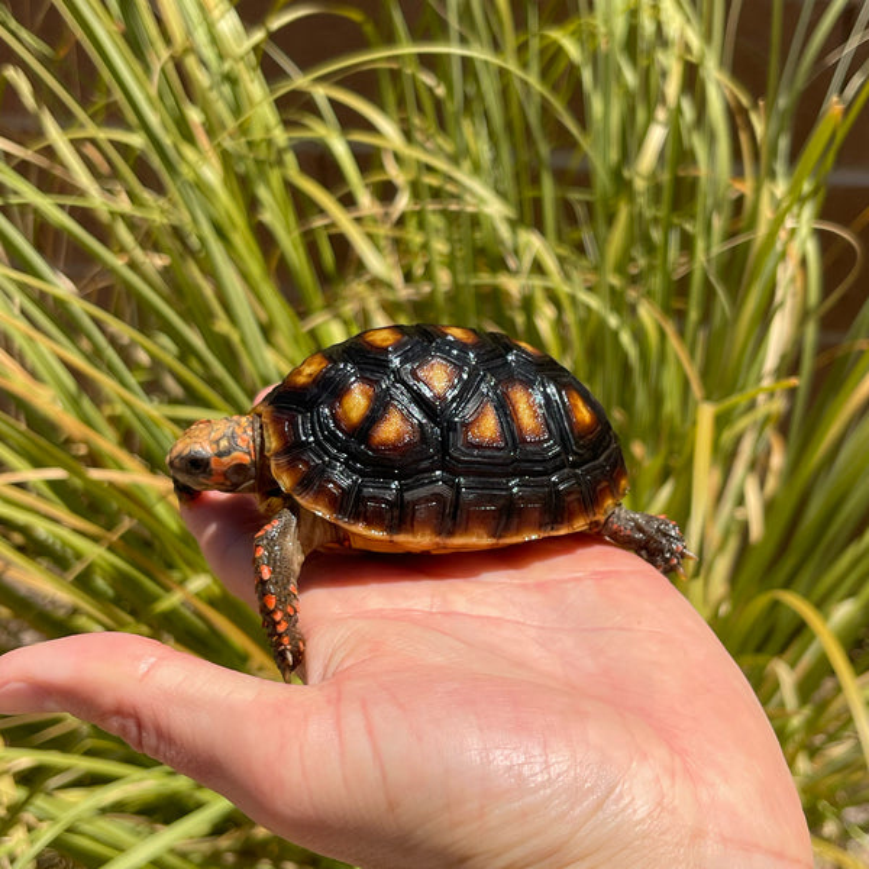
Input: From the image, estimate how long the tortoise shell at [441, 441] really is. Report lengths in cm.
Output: 7.3
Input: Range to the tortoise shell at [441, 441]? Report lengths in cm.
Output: 26.1
